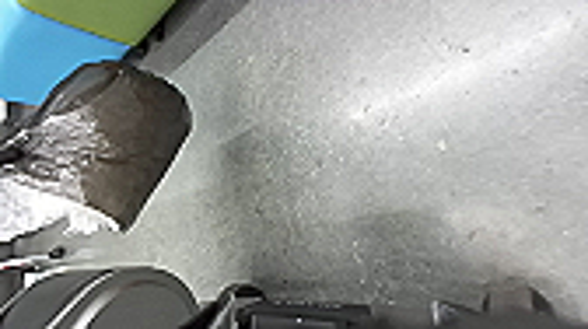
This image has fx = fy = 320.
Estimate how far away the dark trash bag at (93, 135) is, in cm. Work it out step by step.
True size ≈ 26.0 cm
Endpoints: (67, 197), (124, 65)
Apparent size = √((124 - 67)² + (197 - 65)²) = 144 px
Depth = focal length × true size / apparent size = 320 × 26.0 / 144 = 57.8 cm
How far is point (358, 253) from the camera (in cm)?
67.4
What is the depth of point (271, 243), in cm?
82.2
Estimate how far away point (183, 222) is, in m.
1.063
